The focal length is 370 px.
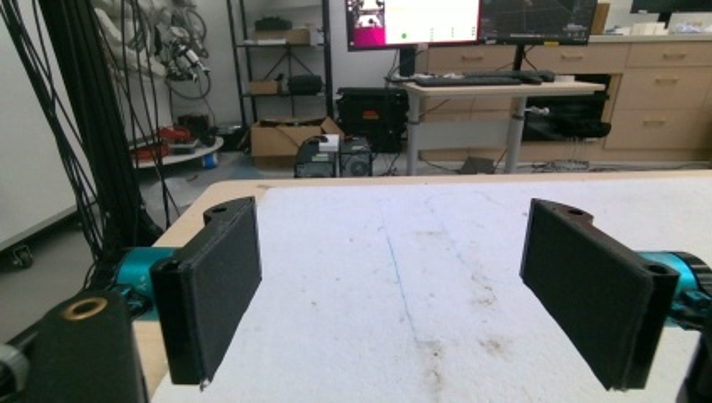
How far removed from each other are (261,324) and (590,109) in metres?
3.01

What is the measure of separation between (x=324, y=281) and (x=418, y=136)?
5.810 feet

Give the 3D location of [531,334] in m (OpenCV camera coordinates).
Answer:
(0.103, 0.079, 0.214)

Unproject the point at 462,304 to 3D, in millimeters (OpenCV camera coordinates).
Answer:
(70, 68, 240)

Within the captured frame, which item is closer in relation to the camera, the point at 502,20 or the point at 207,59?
the point at 502,20

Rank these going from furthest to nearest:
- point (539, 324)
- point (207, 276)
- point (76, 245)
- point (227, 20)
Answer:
point (227, 20) > point (76, 245) > point (539, 324) > point (207, 276)

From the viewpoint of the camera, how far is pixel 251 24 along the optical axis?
3069 mm

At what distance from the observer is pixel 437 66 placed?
2.51 metres

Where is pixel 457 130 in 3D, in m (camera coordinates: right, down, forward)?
(0.550, -0.387, 1.979)

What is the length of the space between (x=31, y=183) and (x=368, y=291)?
2031 millimetres

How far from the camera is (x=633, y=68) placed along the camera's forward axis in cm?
246.6

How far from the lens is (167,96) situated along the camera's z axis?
110.19 inches

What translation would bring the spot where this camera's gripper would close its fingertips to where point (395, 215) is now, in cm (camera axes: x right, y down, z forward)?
(3.0, 0.7, 25.5)

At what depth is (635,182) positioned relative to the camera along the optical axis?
0.45 m

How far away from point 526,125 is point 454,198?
255.3cm

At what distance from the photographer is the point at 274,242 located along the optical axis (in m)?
0.32

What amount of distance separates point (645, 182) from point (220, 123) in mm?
3258

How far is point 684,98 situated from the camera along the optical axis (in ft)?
8.28

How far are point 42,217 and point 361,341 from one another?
81.96 inches

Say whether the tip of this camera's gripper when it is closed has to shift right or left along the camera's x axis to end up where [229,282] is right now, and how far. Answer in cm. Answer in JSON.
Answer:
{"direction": "left", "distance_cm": 3.9}

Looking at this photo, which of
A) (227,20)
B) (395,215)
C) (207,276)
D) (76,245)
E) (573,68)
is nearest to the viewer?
(207,276)

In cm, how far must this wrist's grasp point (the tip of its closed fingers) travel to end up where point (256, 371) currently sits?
13.2

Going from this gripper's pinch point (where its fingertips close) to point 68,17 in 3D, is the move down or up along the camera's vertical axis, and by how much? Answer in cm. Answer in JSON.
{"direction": "up", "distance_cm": 44.8}

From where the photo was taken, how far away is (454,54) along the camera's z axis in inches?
97.84

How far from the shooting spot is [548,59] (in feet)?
8.09

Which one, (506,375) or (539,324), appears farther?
(539,324)

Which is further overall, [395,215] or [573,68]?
[573,68]
